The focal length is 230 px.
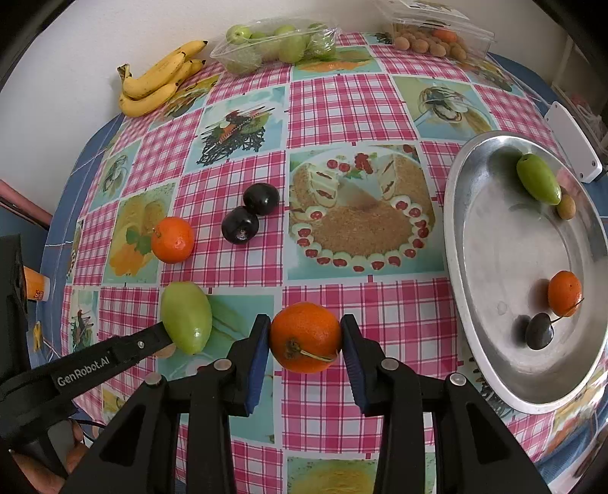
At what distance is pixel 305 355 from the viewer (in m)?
0.097

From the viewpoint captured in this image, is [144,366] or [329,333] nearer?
[329,333]

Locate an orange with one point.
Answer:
(305,337)

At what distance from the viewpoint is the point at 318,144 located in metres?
0.189

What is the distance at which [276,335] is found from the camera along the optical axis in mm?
103

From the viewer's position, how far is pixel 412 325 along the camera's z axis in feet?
0.447

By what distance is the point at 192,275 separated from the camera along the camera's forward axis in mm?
181

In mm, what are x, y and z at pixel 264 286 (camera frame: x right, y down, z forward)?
(-27, 18, 165)

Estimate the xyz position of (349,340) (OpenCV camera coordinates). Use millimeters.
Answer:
(20, 35, 98)

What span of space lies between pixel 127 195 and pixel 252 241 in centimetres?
21.7

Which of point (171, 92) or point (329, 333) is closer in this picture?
point (329, 333)

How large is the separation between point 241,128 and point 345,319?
225 mm

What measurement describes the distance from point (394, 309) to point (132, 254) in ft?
0.851

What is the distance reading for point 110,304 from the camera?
0.650 feet

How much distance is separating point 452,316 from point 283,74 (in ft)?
1.068

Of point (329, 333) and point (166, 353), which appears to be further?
point (166, 353)

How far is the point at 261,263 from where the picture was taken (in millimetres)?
170

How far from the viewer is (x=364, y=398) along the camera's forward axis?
6.6cm
